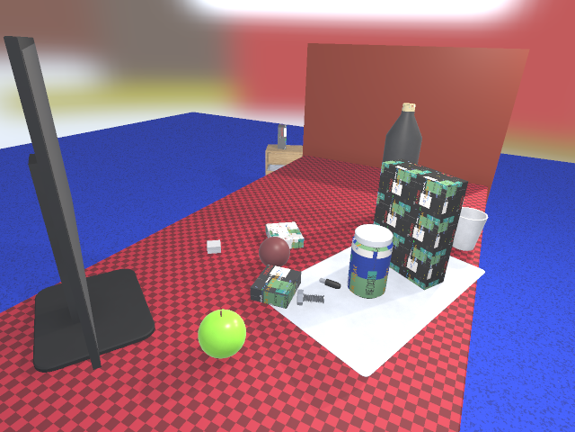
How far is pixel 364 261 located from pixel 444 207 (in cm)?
17.1

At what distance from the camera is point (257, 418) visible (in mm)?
466

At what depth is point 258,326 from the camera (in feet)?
2.026

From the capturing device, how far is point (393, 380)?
0.525m

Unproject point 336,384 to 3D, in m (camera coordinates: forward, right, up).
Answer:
(0.515, 0.069, -0.238)

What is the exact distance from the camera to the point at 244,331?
54.8 cm

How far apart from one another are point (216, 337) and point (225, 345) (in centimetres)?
1.7

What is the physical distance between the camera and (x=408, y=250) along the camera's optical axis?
2.418 ft

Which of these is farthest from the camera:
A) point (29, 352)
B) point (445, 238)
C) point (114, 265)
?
point (114, 265)

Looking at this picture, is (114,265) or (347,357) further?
(114,265)

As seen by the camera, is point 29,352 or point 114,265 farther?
point 114,265

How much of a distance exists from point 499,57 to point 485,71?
0.052 meters

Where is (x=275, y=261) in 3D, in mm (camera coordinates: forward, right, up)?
(745, -25, -93)

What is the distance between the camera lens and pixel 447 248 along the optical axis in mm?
708

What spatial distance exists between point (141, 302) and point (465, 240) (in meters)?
0.716

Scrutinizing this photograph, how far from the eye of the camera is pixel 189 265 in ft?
2.554

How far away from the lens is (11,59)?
260 millimetres

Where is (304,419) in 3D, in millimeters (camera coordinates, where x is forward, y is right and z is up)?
(465, 21, -260)

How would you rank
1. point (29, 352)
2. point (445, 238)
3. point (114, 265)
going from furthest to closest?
point (114, 265)
point (445, 238)
point (29, 352)

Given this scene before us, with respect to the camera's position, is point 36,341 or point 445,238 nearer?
point 36,341

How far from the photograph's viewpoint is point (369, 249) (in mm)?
645

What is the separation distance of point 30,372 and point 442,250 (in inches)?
27.74

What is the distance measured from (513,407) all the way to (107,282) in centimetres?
138.1
